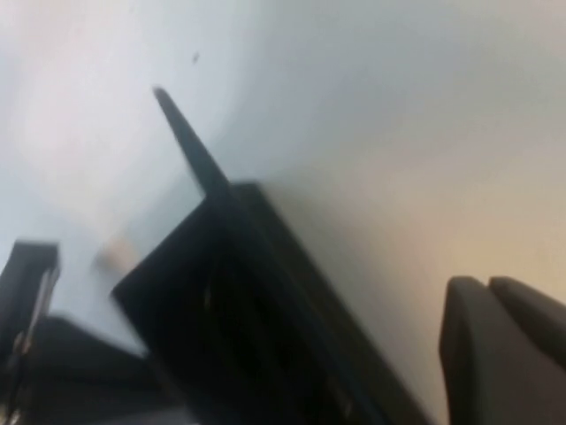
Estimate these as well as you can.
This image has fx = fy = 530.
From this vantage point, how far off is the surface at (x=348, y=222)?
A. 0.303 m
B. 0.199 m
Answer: B.
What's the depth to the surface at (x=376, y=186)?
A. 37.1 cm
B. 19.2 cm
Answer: B.
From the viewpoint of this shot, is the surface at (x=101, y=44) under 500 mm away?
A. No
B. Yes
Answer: B.
